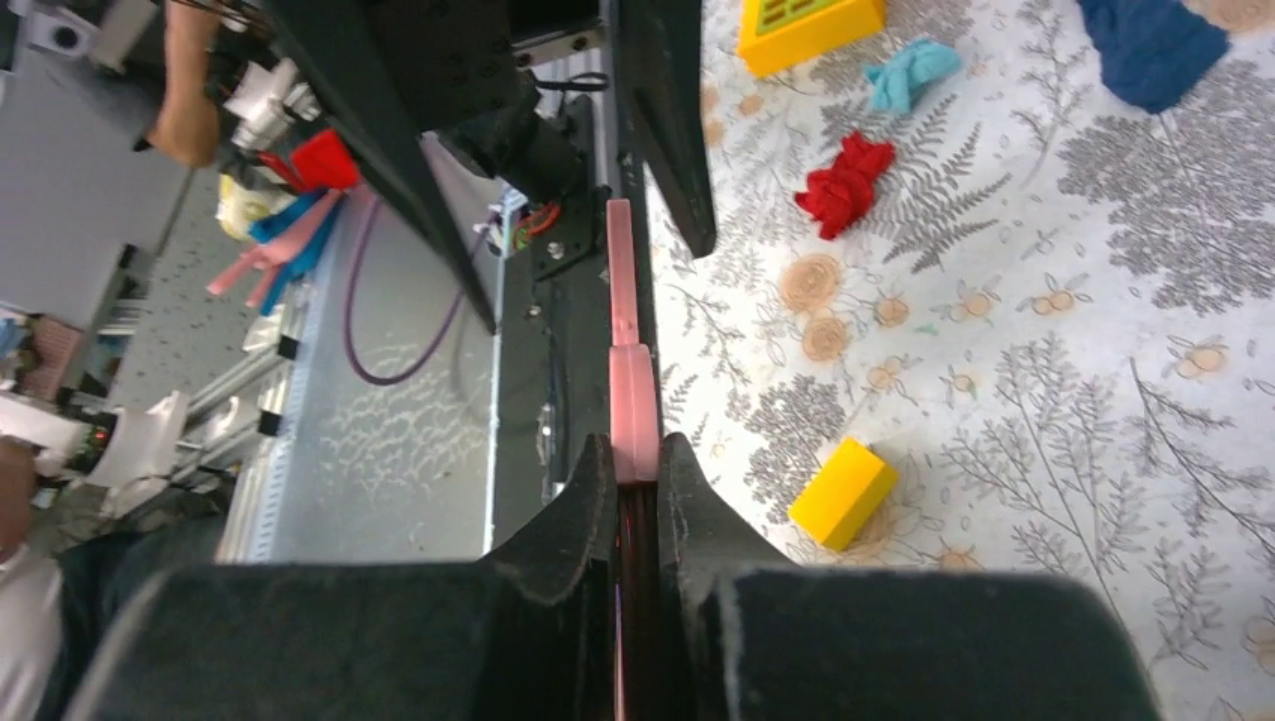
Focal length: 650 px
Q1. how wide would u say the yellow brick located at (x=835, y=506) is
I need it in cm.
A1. 3.0 cm.

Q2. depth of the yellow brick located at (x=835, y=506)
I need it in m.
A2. 0.312 m.

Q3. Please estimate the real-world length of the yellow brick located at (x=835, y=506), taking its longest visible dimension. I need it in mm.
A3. 49 mm.

